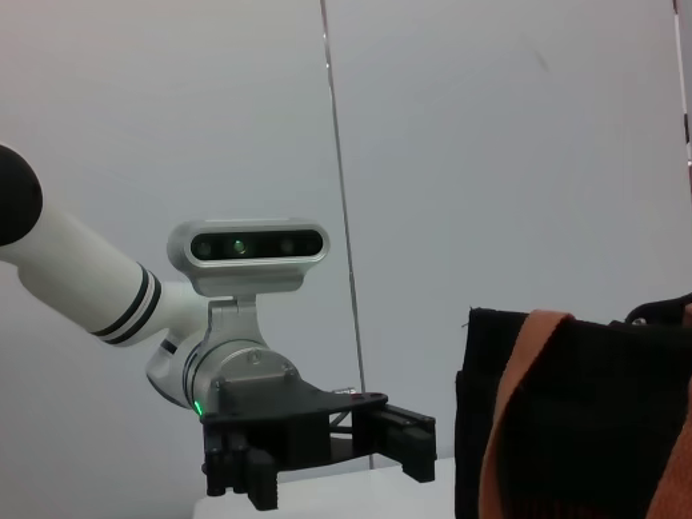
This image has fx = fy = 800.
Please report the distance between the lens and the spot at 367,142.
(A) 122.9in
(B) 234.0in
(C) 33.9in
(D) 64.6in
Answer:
(C)
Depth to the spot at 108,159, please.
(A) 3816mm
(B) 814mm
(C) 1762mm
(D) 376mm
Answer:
(B)
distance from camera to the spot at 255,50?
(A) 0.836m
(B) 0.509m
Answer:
(A)
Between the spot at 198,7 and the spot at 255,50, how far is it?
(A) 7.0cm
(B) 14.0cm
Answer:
(A)
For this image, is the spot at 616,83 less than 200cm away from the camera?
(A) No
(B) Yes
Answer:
(B)
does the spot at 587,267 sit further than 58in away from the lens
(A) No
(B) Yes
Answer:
(A)
